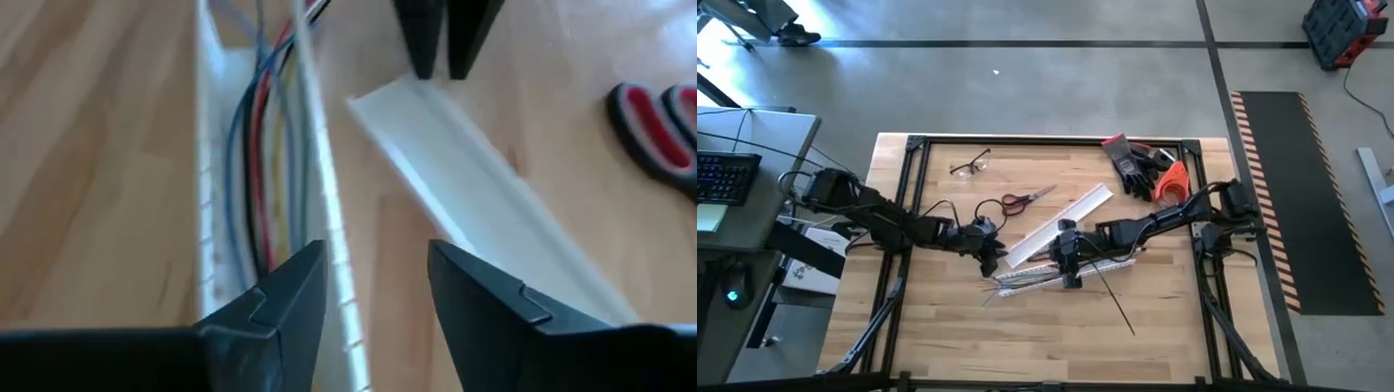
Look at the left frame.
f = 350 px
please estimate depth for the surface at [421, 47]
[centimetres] 19.1 cm
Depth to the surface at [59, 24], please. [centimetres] 21.6 cm
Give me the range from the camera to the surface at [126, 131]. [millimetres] 192 mm
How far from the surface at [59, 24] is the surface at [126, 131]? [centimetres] 9.3 cm
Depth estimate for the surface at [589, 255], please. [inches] 7.4 in
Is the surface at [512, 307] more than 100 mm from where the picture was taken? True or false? False
